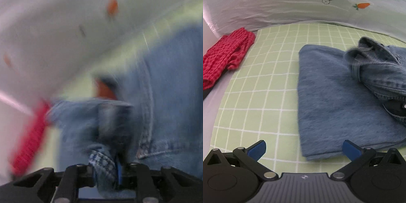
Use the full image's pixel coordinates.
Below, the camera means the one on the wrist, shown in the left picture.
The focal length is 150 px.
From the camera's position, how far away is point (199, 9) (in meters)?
0.28

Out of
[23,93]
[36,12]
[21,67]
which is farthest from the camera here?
[23,93]

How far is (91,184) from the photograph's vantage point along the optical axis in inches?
3.41

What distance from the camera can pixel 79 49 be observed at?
1.573 feet

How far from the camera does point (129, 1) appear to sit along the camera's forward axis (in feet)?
1.10

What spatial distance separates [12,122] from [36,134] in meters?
0.28

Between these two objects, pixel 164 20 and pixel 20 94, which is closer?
pixel 164 20

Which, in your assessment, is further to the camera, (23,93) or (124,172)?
(23,93)

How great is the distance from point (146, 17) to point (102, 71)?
0.21 meters

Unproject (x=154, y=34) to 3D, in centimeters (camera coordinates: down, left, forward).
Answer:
(-18.9, -14.2, 37.4)

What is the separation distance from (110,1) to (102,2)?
0.067ft

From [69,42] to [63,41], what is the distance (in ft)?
0.06

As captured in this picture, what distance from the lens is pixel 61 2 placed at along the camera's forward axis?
35.1 centimetres

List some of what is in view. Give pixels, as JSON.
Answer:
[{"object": "jeans", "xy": [195, 101]}]

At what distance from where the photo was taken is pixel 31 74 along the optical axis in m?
0.59

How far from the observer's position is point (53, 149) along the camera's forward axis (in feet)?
1.35

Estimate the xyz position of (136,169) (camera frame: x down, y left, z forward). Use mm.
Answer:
(41, -21, 84)

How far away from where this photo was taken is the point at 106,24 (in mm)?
402
